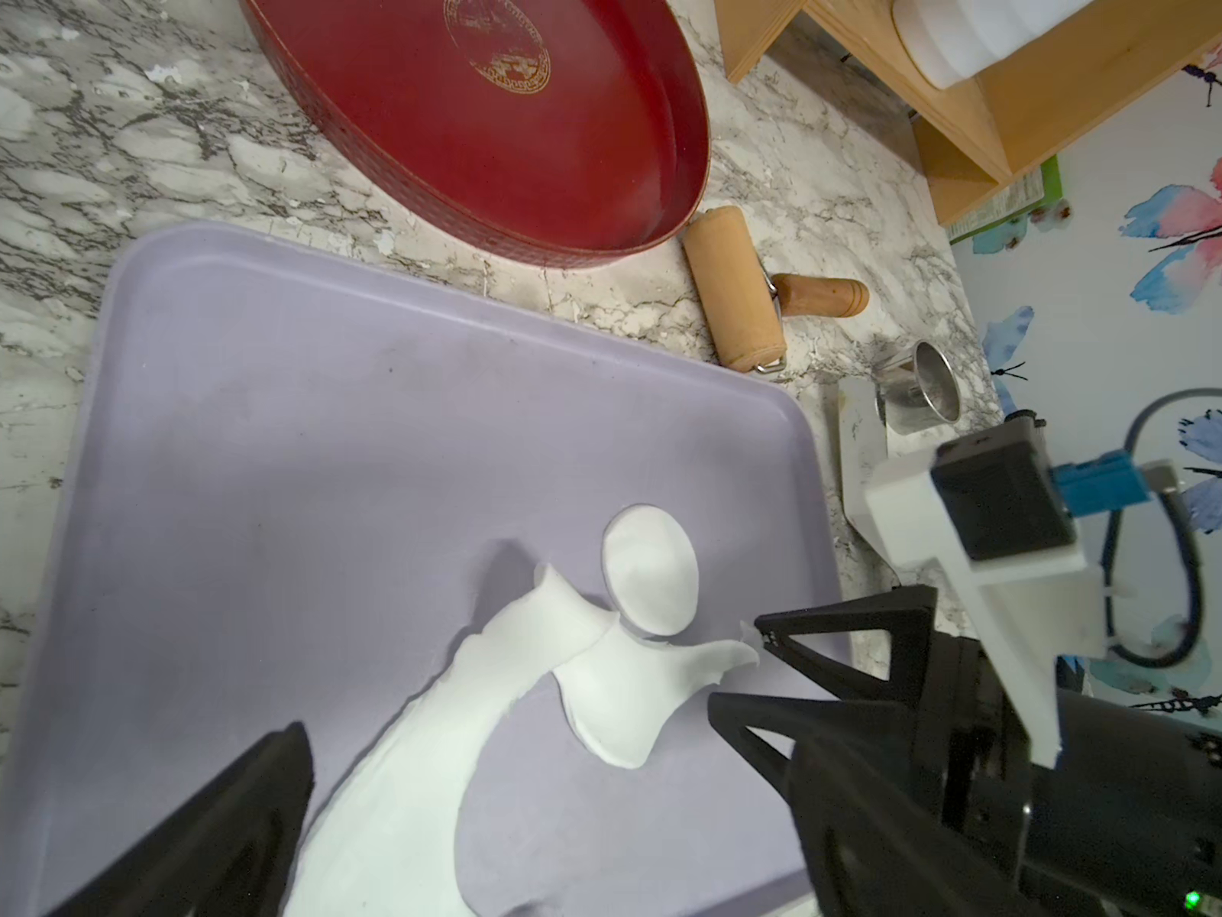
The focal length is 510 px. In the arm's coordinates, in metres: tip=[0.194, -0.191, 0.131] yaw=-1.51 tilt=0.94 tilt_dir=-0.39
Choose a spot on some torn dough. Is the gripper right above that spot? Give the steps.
Torn dough: at (374, 864)
Where the gripper would land: (384, 712)
Offset right in the picture ~ 0.001 m
Offset up in the picture ~ -0.046 m
Picture right, in the arm's axes = (cos(yaw), sin(yaw)) = (cos(-1.51), sin(-1.51)) = (0.061, -0.998)
Picture up, in the arm's axes = (-sin(yaw), cos(yaw)) = (0.998, 0.061)
Move = offset right * picture right + offset up * picture up = 0.001 * (0.061, -0.998) + (-0.046) * (0.998, 0.061) = (-0.046, -0.004) m
Goal = tip + move = (0.194, -0.191) + (-0.046, -0.004) = (0.148, -0.195) m
Distance to move = sqrt((-0.046)**2 + (-0.004)**2) = 0.046 m
Lined up (within 0.02 m)? 0.046 >= 0.02, so no
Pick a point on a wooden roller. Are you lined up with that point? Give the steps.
Wooden roller: at (735, 294)
Where the gripper would land: (384, 712)
Offset right in the picture ~ 0.188 m
Offset up in the picture ~ 0.220 m
Picture right, in the arm's axes = (cos(yaw), sin(yaw)) = (cos(-1.51), sin(-1.51)) = (0.061, -0.998)
Picture up, in the arm's axes = (-sin(yaw), cos(yaw)) = (0.998, 0.061)
Move = offset right * picture right + offset up * picture up = 0.188 * (0.061, -0.998) + 0.220 * (0.998, 0.061) = (0.231, -0.174) m
Goal = tip + move = (0.194, -0.191) + (0.231, -0.174) = (0.425, -0.365) m
Distance to move = sqrt(0.231**2 + (-0.174)**2) = 0.289 m
Lined up (within 0.02 m)? 0.289 >= 0.02, so no
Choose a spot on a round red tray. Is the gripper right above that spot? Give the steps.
Round red tray: at (522, 116)
Where the gripper would land: (384, 712)
Offset right in the picture ~ 0.048 m
Offset up in the picture ~ 0.305 m
Picture right, in the arm's axes = (cos(yaw), sin(yaw)) = (cos(-1.51), sin(-1.51)) = (0.061, -0.998)
Picture up, in the arm's axes = (-sin(yaw), cos(yaw)) = (0.998, 0.061)
Move = offset right * picture right + offset up * picture up = 0.048 * (0.061, -0.998) + 0.305 * (0.998, 0.061) = (0.307, -0.029) m
Goal = tip + move = (0.194, -0.191) + (0.307, -0.029) = (0.501, -0.220) m
Distance to move = sqrt(0.307**2 + (-0.029)**2) = 0.308 m
Lined up (within 0.02 m)? 0.308 >= 0.02, so no
